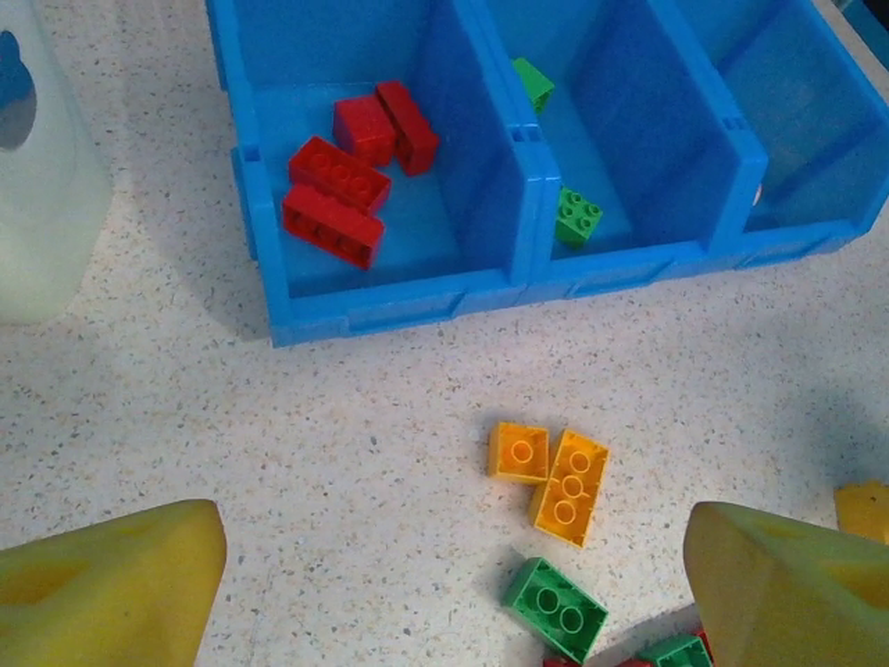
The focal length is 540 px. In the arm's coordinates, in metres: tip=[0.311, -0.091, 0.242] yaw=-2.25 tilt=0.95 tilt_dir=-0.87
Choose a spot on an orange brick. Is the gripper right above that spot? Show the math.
Orange brick: at (866, 507)
Where the gripper would land: (349, 574)
Error right in the picture ≈ 0.340 m
Error up in the picture ≈ 0.045 m
Picture right, in the arm's axes = (cos(yaw), sin(yaw)) = (cos(-2.25), sin(-2.25)) = (-0.628, -0.778)
Picture up, in the arm's axes = (-sin(yaw), cos(yaw)) = (0.778, -0.628)
Move = error right · picture right + error up · picture up = 0.340 · (-0.628, -0.778) + 0.045 · (0.778, -0.628) = (-0.179, -0.293) m
Target = tip + move = (0.311, -0.091) + (-0.179, -0.293) = (0.132, -0.384) m
Length of the move = √((-0.179)² + (-0.293)²) = 0.343 m
Lined up (within 0.02 m)? 0.343 ≥ 0.02, so no
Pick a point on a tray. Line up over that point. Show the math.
Tray: at (403, 314)
Where the gripper would land: (349, 574)
Error right in the picture ≈ 0.017 m
Error up in the picture ≈ 0.140 m
Picture right, in the arm's axes = (cos(yaw), sin(yaw)) = (cos(-2.25), sin(-2.25)) = (-0.628, -0.778)
Picture up, in the arm's axes = (-sin(yaw), cos(yaw)) = (0.778, -0.628)
Move = error right · picture right + error up · picture up = 0.017 · (-0.628, -0.778) + 0.140 · (0.778, -0.628) = (0.098, -0.101) m
Target = tip + move = (0.311, -0.091) + (0.098, -0.101) = (0.409, -0.192) m
Length of the move = √(0.098² + (-0.101)²) = 0.141 m
Already lined up (within 0.02 m)? 0.141 ≥ 0.02, so no
